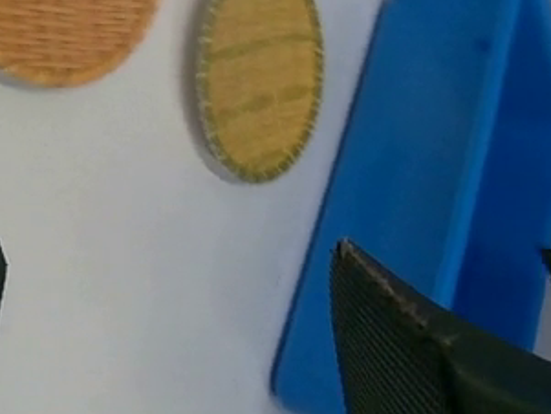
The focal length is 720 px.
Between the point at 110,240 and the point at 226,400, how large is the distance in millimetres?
210

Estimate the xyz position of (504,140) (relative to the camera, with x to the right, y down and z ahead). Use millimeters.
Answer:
(298, -89, 983)

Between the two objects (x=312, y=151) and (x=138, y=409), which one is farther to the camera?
(x=312, y=151)

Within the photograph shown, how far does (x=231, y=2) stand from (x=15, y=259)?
0.797 feet

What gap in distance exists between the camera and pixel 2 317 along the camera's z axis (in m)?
0.392

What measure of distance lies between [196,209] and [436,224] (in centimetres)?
21.1

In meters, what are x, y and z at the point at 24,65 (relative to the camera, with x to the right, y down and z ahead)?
(-0.129, -0.073, 0.355)

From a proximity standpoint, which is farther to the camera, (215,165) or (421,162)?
(421,162)

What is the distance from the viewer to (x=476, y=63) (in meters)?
0.661

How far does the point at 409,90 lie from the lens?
696mm

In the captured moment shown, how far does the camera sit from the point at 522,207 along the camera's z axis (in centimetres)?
94.6

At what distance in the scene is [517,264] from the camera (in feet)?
3.024

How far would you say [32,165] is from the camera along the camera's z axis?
0.395 metres

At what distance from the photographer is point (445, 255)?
1.977ft

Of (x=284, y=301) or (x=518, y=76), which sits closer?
(x=284, y=301)

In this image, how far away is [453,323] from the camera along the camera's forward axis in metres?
0.100

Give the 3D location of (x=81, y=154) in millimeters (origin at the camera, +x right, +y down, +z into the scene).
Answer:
(-118, -32, 427)

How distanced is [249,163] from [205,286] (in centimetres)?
10.1

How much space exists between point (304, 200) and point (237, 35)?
19.5 cm

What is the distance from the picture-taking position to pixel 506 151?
97.8 centimetres

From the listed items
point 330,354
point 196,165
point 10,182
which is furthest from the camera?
point 330,354

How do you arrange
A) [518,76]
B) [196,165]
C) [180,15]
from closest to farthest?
1. [180,15]
2. [196,165]
3. [518,76]

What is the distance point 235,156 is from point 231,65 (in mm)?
69
